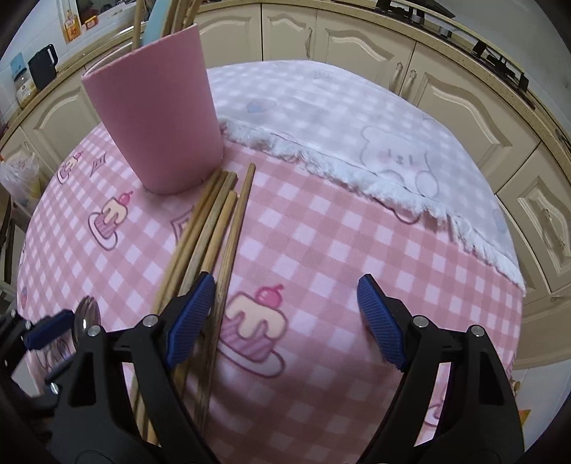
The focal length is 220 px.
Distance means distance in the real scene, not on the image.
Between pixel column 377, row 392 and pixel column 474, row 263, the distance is 12.5 centimetres.
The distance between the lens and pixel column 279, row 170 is 16.6 centimetres.
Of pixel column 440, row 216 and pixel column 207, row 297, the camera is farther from pixel column 440, row 216.
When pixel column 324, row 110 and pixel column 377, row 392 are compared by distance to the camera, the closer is pixel column 377, row 392.
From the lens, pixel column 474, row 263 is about 12.9 centimetres away.
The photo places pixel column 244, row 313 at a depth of 11.6 centimetres.
